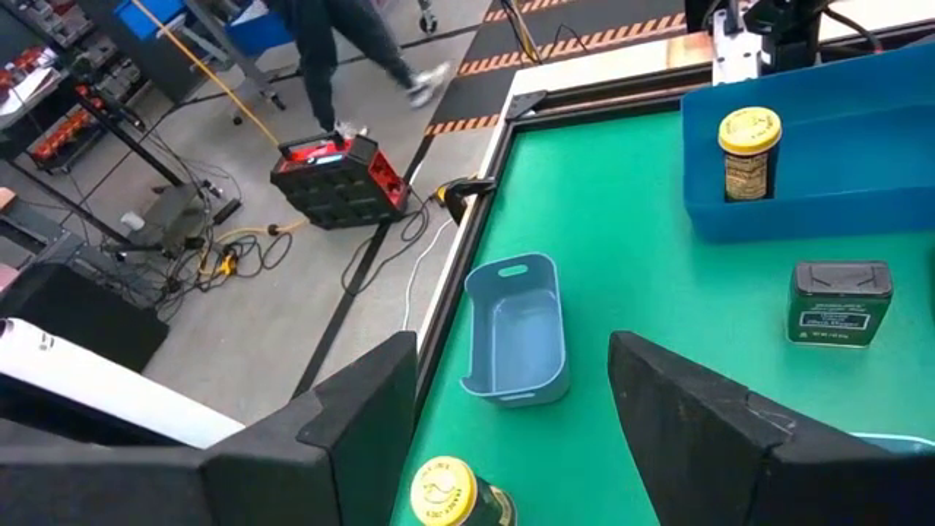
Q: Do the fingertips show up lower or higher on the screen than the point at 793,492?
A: Higher
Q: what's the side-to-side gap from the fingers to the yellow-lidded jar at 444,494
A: Left: 3 centimeters
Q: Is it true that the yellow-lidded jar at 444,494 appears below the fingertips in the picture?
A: Yes
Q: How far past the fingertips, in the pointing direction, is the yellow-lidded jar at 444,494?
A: Around 17 centimeters
